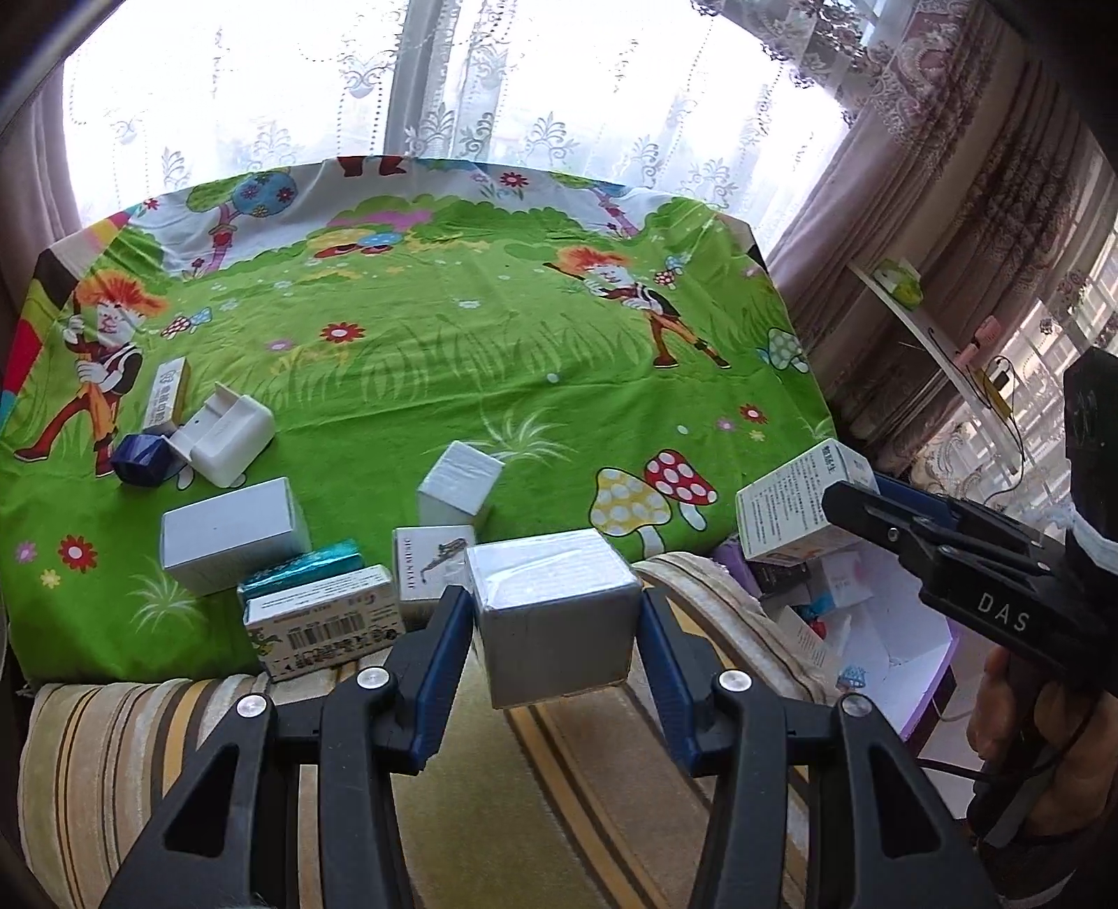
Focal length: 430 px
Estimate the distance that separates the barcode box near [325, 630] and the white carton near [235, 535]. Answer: 7.2cm
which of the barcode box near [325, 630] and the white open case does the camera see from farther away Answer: the white open case
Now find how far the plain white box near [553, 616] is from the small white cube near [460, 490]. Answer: 13.0cm
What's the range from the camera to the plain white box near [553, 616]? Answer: 10.7cm
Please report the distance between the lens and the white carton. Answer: 17.5cm
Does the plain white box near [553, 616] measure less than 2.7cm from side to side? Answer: no
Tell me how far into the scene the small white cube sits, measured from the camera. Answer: 22.4cm
